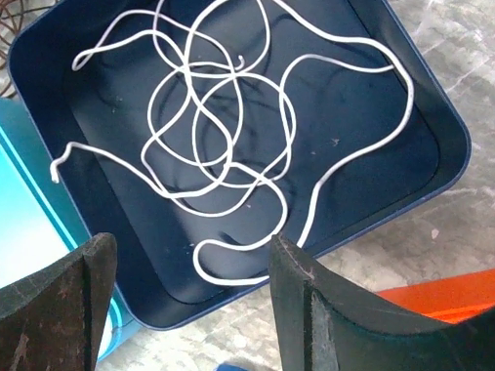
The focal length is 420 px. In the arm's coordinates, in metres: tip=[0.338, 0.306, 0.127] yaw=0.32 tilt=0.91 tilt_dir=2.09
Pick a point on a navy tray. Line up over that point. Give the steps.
Navy tray: at (86, 104)
Spot straight below the gripper: (246, 225)
Error right in the picture ≈ -0.109 m
Error up in the picture ≈ 0.080 m
Picture right, in the arm's axes = (cos(yaw), sin(yaw)) = (cos(0.32), sin(0.32)) = (0.949, 0.315)
Picture up, in the arm's axes = (-sin(yaw), cos(yaw)) = (-0.315, 0.949)
Move = error right × picture right + error up × picture up = -0.109 × (0.949, 0.315) + 0.080 × (-0.315, 0.949) = (-0.129, 0.042) m
Goal = tip + move = (0.338, 0.306) + (-0.129, 0.042) = (0.209, 0.348) m
Length of the move = √((-0.129)² + 0.042²) = 0.136 m
Already lined up (within 0.02 m)? 0.136 ≥ 0.02, so no
